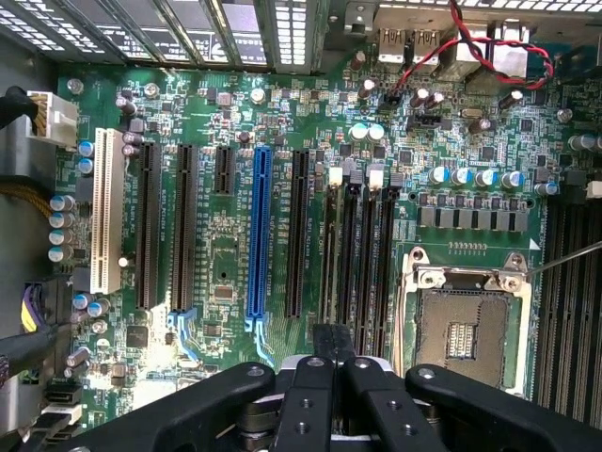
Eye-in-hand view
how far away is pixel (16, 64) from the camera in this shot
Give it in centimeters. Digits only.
18.0
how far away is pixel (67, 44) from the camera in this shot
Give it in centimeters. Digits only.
17.8
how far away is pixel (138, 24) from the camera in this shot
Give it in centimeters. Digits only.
17.3
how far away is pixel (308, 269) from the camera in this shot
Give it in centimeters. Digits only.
20.6
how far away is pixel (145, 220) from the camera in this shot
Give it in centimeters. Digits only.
19.7
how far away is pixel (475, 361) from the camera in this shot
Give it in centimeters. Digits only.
20.8
